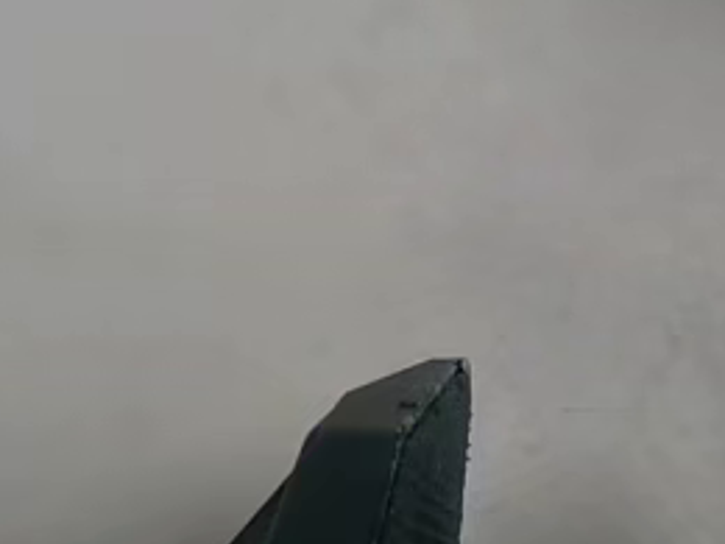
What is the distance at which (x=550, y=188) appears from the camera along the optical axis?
196mm

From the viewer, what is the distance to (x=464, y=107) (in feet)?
0.69

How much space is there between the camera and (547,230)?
0.620 feet

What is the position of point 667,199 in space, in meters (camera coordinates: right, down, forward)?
(0.056, -0.013, 0.197)

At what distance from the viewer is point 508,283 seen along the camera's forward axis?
179 mm

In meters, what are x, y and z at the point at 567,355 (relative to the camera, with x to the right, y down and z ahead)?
(0.032, 0.013, 0.170)

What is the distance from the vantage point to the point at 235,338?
166 millimetres

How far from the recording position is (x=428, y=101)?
20.9 cm

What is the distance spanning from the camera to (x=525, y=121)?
0.21m

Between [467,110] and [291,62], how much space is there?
0.03 meters

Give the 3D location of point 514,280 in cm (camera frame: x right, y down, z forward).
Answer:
(2.5, 0.1, 18.0)

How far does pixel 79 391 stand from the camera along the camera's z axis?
154mm

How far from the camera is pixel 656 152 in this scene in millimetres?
205
